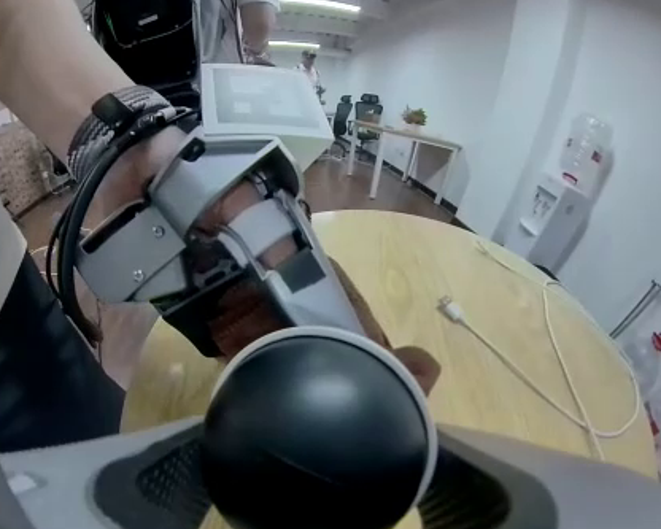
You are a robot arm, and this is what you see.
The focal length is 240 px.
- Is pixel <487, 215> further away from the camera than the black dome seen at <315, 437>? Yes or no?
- yes
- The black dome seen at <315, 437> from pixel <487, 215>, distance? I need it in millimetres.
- That's roughly 2262 millimetres.
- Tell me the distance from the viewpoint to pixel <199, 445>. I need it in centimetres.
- It's roughly 7.6 centimetres from the lens.
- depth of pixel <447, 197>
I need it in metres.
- About 2.469 metres from the camera.
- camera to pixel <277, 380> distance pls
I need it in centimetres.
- I'd estimate 7.9 centimetres.
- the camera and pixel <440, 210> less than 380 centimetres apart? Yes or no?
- yes
